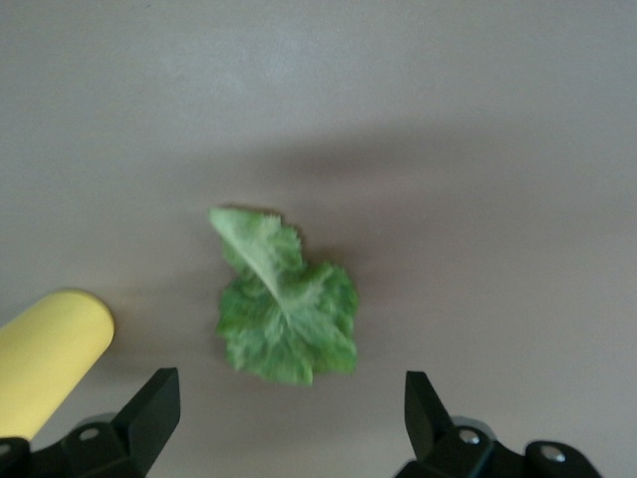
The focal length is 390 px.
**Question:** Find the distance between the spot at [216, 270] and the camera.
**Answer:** 31.2 cm.

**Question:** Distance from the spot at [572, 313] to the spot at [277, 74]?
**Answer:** 31.7 cm.

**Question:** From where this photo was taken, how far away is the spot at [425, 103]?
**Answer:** 27.4 cm.

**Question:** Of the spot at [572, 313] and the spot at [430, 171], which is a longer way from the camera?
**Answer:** The spot at [572, 313].

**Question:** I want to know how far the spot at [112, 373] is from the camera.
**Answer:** 33.8 cm.

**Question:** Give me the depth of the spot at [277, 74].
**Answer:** 26.4 cm.

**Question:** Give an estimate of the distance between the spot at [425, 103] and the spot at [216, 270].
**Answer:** 20.4 cm.

